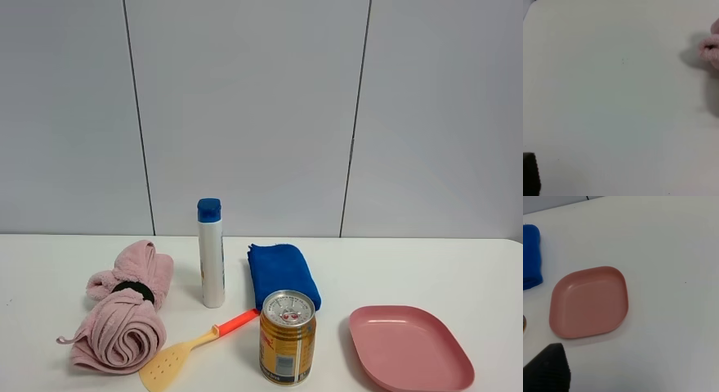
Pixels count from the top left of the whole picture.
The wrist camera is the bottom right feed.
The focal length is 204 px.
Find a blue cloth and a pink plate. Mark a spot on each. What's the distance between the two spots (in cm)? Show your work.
Blue cloth: pixel (527, 257), depth ≈ 46.0 cm
Pink plate: pixel (590, 302), depth ≈ 40.3 cm
Offset across the image ≈ 18.2 cm
Depth offset = 46.0 - 40.3 = 5.7 cm
Straight-line distance = √(offset across the image² + depth offset²) = √(18.2² + 5.7²) = 19.1 cm
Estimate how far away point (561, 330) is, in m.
0.37
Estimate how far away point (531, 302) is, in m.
0.42
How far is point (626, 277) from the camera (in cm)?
43.3
